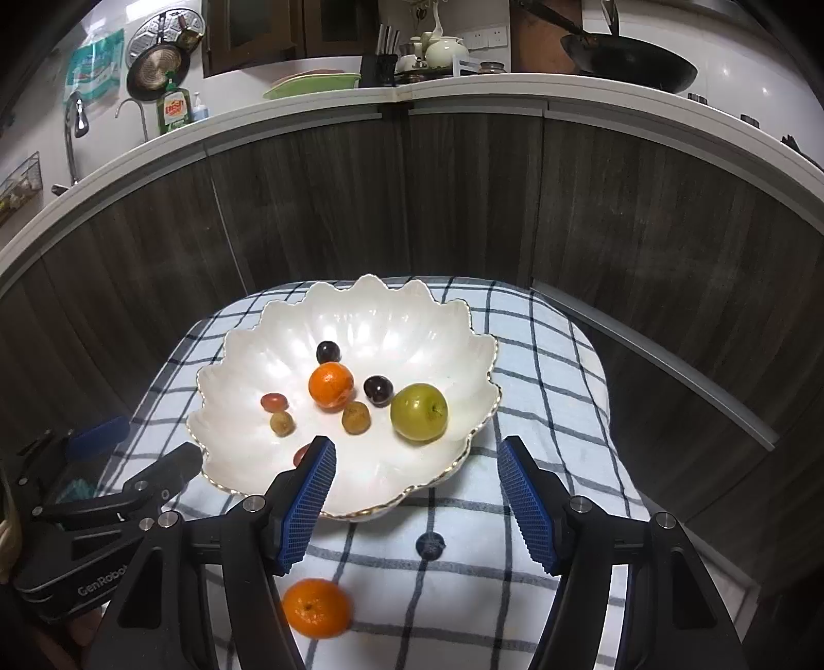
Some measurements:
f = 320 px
Measured across, the green fruit at 418,413 comes to five centimetres.
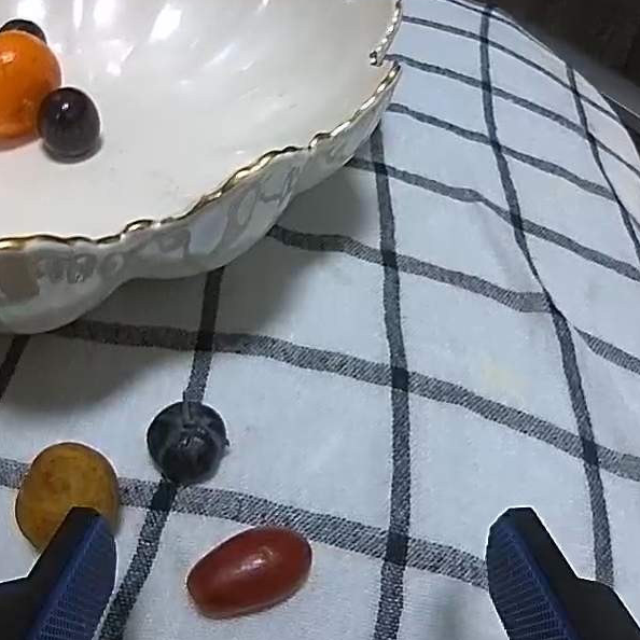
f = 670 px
Measured across, the blueberry at 185,437 comes to two centimetres.
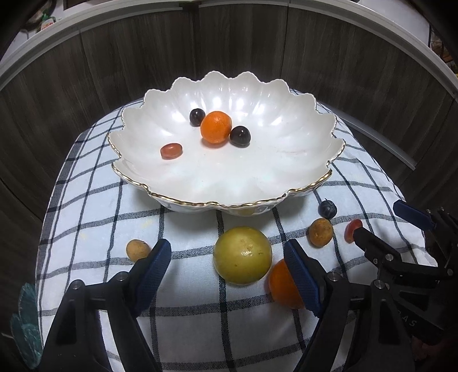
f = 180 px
Measured across, the mandarin at 217,124 comes to four centimetres.
